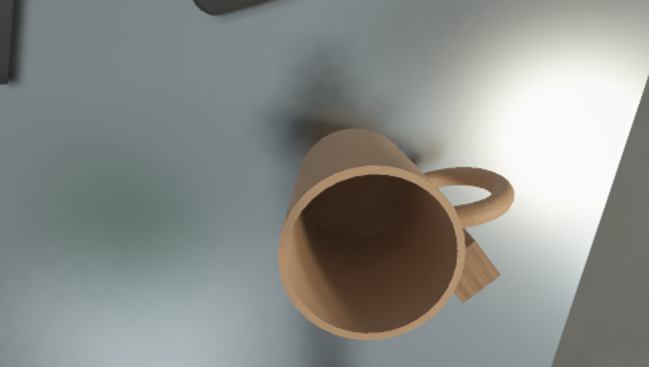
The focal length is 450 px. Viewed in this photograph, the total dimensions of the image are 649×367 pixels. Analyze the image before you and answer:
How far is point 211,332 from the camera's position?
0.295 metres

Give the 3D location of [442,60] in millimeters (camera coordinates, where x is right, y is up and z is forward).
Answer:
(70, 69, 255)

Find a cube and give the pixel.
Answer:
[474,270]

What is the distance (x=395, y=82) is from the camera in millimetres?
258

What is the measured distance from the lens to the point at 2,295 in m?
0.290

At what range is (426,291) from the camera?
17.7 centimetres

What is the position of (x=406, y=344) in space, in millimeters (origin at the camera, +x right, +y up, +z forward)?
(59, -113, 296)

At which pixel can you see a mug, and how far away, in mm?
[377,235], 270 mm

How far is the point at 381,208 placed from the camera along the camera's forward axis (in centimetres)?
27.1

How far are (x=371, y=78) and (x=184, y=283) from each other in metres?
0.167

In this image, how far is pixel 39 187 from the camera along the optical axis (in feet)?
0.904

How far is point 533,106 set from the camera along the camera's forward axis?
25.9 cm

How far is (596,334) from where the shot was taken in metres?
0.735
